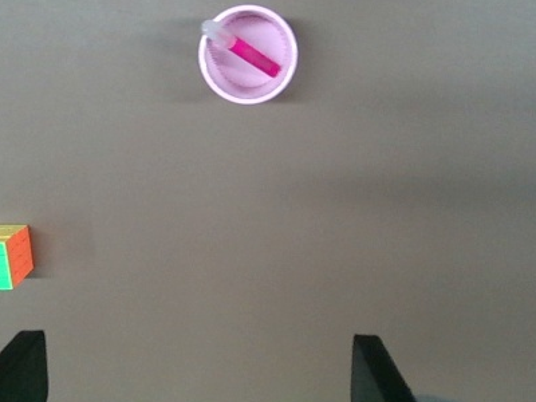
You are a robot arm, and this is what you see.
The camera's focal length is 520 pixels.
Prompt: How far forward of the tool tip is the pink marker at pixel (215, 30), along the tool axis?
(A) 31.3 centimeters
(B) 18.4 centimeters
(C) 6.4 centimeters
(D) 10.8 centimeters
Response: A

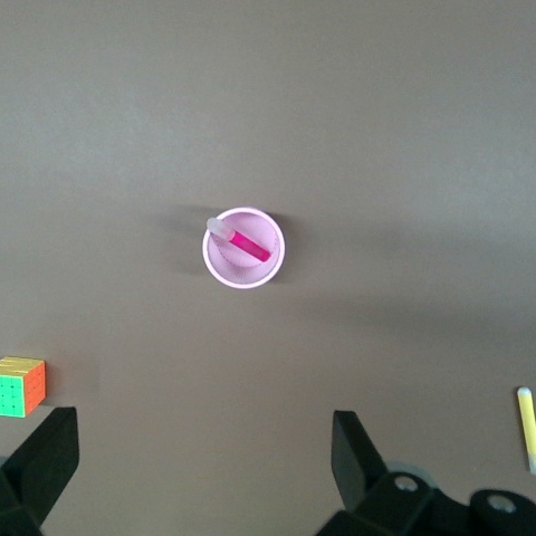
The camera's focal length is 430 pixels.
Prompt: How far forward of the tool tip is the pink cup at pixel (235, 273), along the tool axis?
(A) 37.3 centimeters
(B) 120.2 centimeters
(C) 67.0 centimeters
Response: A

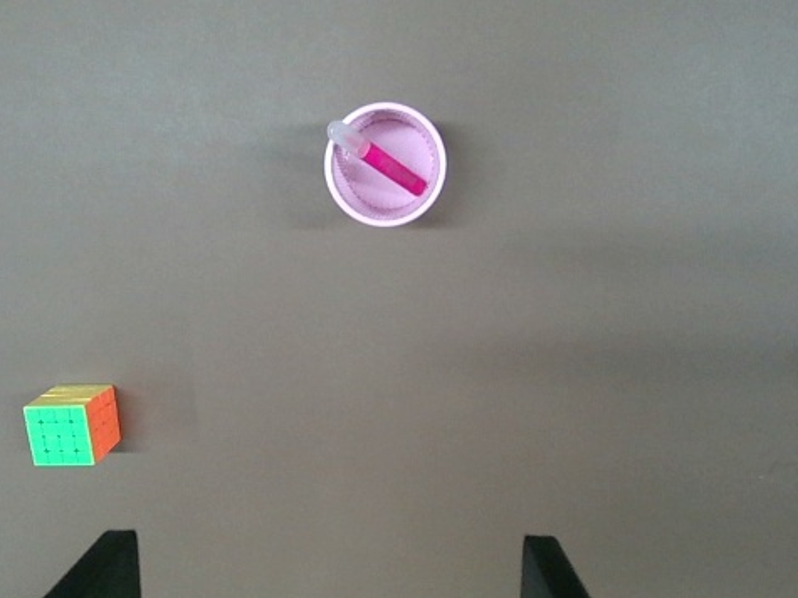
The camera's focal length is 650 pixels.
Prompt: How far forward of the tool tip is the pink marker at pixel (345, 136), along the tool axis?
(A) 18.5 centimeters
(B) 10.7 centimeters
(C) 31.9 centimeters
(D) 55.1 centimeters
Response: C

